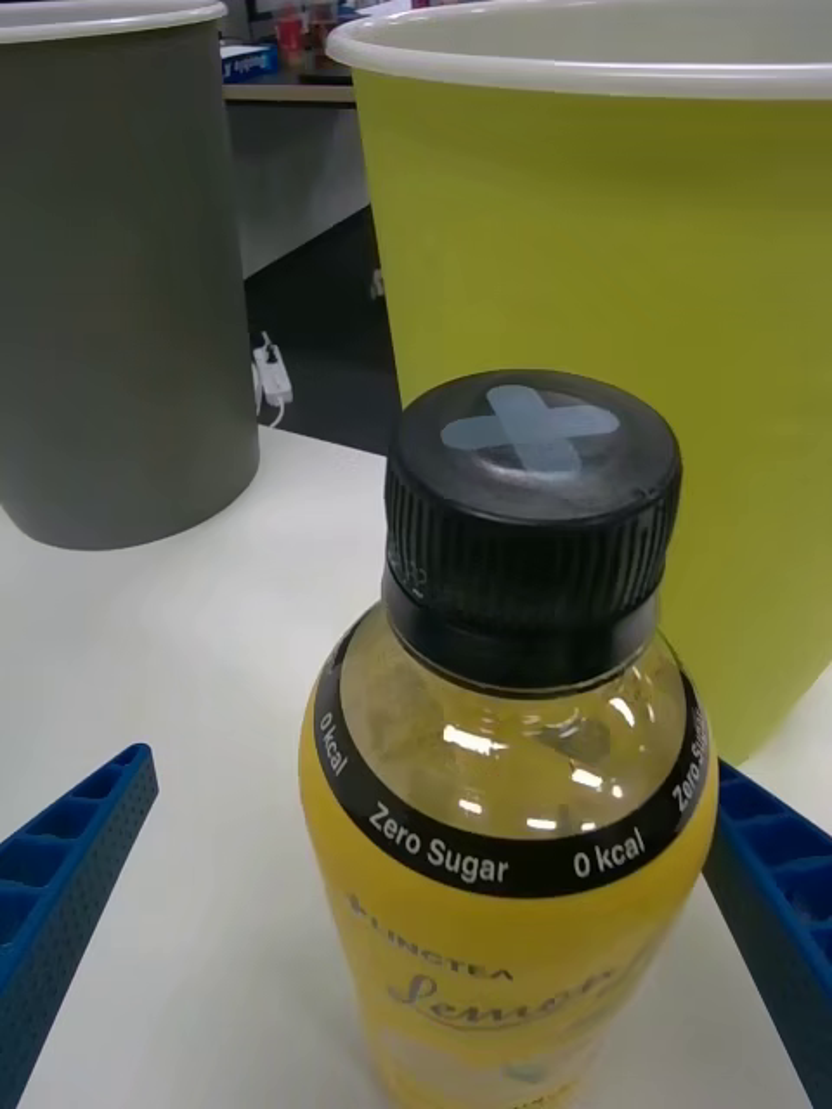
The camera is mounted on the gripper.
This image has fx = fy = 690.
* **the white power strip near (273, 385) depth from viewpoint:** 77.8 inches
